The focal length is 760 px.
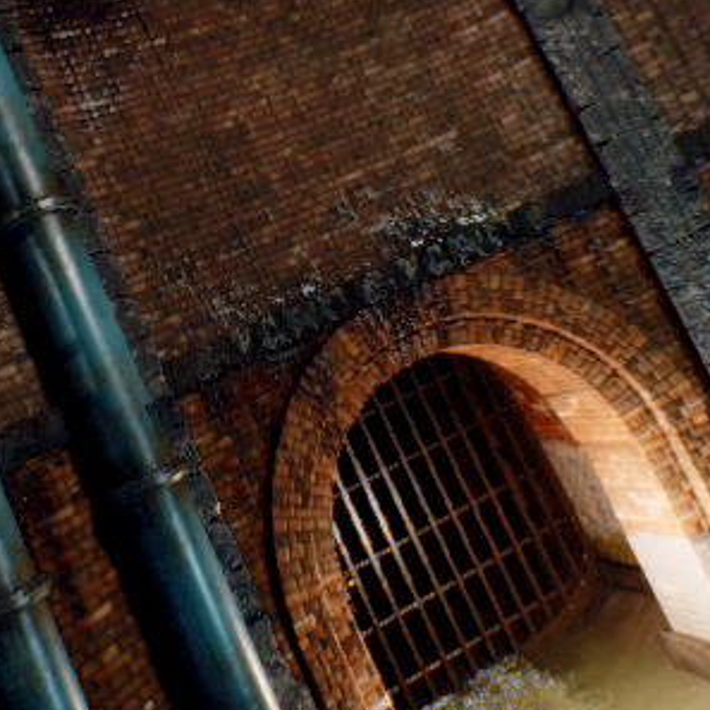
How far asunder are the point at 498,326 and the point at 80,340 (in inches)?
165

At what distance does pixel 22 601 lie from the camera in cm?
444

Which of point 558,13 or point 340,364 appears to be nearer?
point 340,364

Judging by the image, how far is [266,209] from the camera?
7122 mm

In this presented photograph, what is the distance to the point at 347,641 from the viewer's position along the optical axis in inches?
272

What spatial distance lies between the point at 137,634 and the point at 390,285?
3.73m

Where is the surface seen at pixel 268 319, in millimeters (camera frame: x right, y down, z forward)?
(-799, -350, 6860)

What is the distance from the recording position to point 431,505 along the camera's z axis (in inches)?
603

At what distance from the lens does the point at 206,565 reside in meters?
5.55

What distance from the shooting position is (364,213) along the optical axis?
296 inches

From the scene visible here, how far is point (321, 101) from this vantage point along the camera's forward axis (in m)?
7.46

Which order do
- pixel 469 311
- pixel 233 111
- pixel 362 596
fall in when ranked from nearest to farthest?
pixel 233 111 → pixel 469 311 → pixel 362 596

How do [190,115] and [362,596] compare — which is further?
[362,596]

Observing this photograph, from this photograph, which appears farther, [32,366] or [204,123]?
[204,123]

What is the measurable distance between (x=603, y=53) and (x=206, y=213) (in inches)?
166

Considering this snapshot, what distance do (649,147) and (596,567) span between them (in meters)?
5.68

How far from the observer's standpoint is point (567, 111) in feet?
25.9

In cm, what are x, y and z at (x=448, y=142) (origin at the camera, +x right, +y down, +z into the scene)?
(90, -219, 779)

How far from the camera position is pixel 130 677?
5587 mm

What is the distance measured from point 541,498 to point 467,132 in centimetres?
524

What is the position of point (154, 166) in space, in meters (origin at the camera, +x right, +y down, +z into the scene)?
(-1.83, -1.73, 6.62)

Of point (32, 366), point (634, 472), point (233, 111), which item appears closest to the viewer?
point (32, 366)

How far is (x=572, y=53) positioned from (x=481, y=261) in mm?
2234
